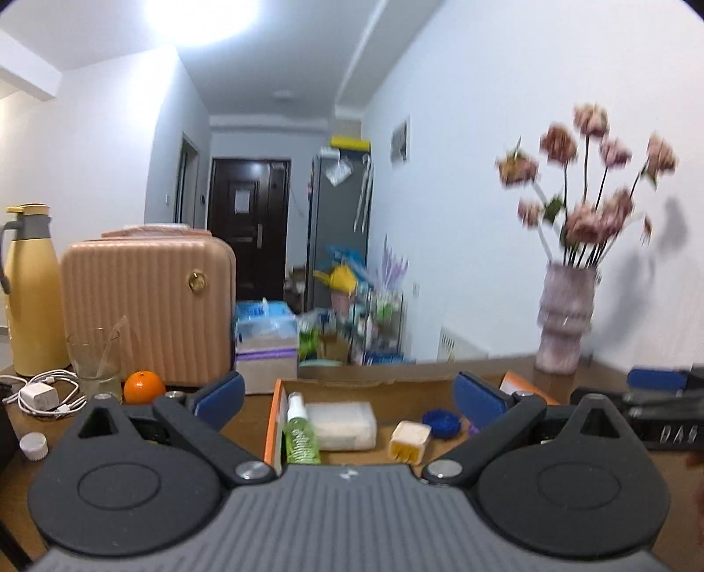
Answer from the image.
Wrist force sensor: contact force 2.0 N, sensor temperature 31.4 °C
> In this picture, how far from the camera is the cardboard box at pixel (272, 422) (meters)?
0.293 metres
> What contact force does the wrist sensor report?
2.0 N
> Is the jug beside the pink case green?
No, the jug beside the pink case is yellow.
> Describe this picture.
A gripper faces a brown table in a white-walled room, with an open box of small items, a ribbed pink case, a yellow jug and a vase of faded pink flowers.
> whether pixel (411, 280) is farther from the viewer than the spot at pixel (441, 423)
yes
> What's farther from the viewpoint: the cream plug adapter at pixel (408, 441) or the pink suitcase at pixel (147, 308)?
the pink suitcase
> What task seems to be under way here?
The robot seems to be putting small items into an open box on the table, or taking them out.
